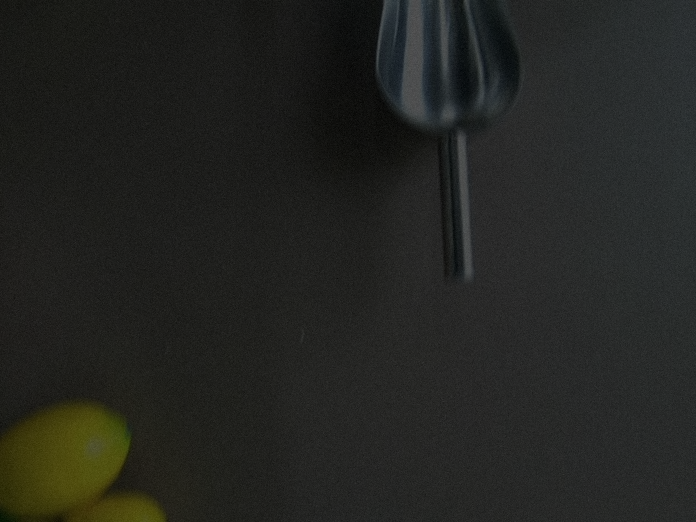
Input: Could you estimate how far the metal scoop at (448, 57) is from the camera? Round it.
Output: 0.36 meters
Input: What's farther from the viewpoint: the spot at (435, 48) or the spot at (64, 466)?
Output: the spot at (435, 48)
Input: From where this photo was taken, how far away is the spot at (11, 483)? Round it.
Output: 0.31 meters
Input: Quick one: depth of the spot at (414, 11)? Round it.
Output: 0.36 meters
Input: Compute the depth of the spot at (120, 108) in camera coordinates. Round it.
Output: 0.38 meters
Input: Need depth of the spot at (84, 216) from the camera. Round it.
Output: 0.38 meters
